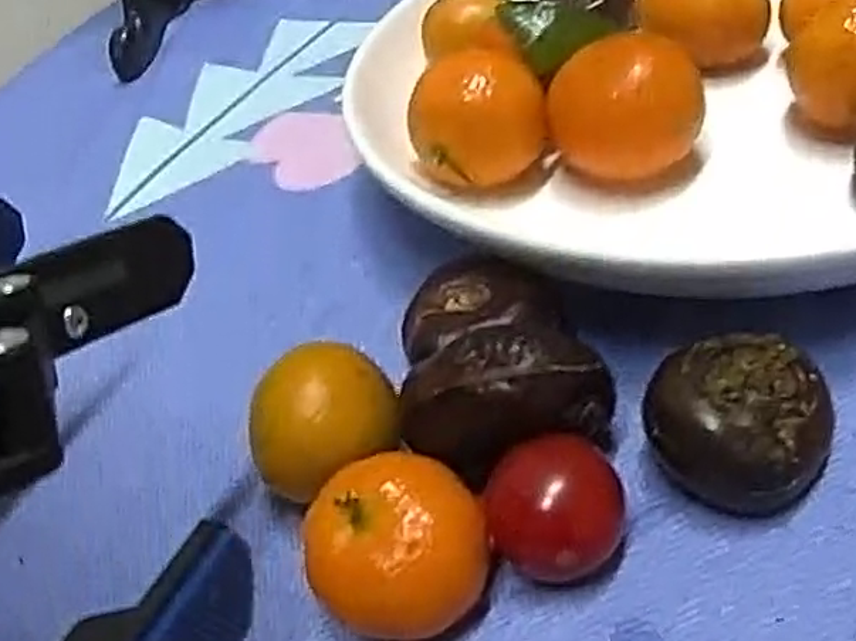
Which direction, right or left, would a robot push the yellow-orange fruit located at (325, 417) to get it to the red tomato located at (555, 508)? Answer in JSON.
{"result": "right"}
To put the red tomato located at (555, 508) where the orange located at (395, 546) is, should it go right or left in the photo? Answer in JSON.
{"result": "left"}
Picture-wise, does getting the orange located at (395, 546) to the yellow-orange fruit located at (325, 417) require moving it down or up? Answer in JSON.
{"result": "up"}
Is the red tomato located at (555, 508) slimmer than 5 cm? Answer in JSON.
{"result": true}
